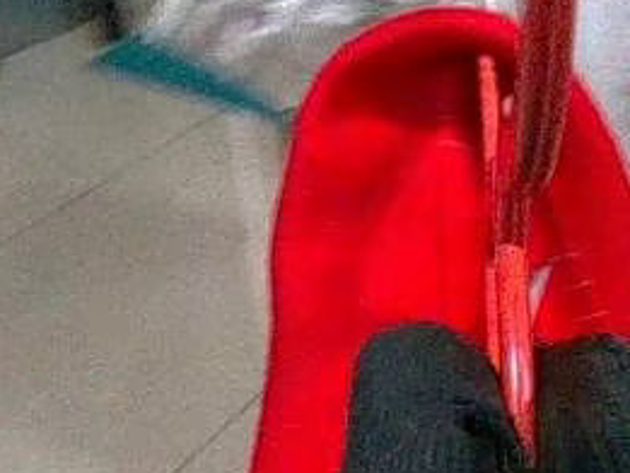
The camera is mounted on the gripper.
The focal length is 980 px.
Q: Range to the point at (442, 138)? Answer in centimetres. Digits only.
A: 18.1
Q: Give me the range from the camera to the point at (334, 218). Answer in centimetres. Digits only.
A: 17.6
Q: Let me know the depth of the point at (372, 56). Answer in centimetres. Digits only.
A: 17.7
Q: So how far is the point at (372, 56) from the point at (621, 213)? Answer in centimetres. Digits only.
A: 5.4
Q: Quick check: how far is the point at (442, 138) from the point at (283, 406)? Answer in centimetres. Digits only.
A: 5.8
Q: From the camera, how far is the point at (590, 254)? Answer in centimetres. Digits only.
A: 17.7
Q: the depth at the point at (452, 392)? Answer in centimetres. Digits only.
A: 7.9
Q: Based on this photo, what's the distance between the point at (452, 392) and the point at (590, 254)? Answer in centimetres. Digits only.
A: 10.6
